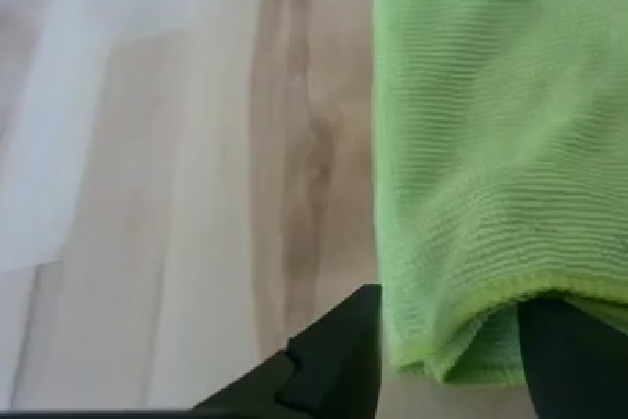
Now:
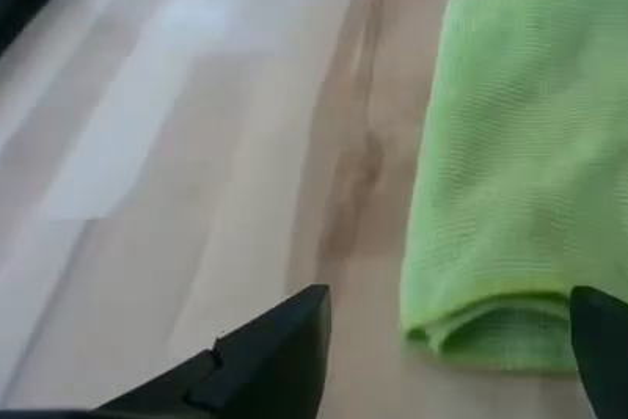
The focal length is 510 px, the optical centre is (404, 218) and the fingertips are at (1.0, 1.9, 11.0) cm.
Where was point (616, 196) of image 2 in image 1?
[604, 165]
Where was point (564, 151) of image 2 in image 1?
[538, 117]
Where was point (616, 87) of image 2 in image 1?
[586, 25]
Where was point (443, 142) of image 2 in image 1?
[399, 125]
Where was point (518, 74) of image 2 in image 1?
[471, 26]
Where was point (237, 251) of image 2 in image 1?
[198, 282]
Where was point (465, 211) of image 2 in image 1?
[437, 209]
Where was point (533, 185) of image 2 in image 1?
[507, 166]
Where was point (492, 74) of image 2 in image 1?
[440, 29]
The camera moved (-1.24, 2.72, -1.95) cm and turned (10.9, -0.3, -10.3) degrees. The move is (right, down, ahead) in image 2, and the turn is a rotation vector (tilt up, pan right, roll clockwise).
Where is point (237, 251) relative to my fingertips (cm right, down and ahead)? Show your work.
Same point in image 1: (198, 282)
Lens distortion: small
With the camera's turn undone = (198, 282) rotated by (-10.9, 0.3, 10.3) degrees = (176, 344)
Shift in y = 344 - 251 = 93 px
Pixels from centre = 344 - 218 = 126 px
Depth = (focal length × move down - pixels from centre × move ahead) / shift = (510 × 2.72 - 126 × (-1.95)) / 93 = (1387.2 - (-245.7)) / 93 = 1632.9 / 93 = 17.6 cm
Right of the camera = (x - centre x) × depth / focal length = (237 - 404) × 17.6 / 510 = -5.8 cm
Down from the camera = (y - centre y) × depth / focal length = (251 - 218) × 17.6 / 510 = 1.1 cm
From the fingertips = (right, down, depth) - fingertips = (-5.8, 1.1, 17.6) - (1.0, 1.9, 11.0) = (-6.8, -0.8, 6.6) cm
Would closing now pinch that exact spot? no
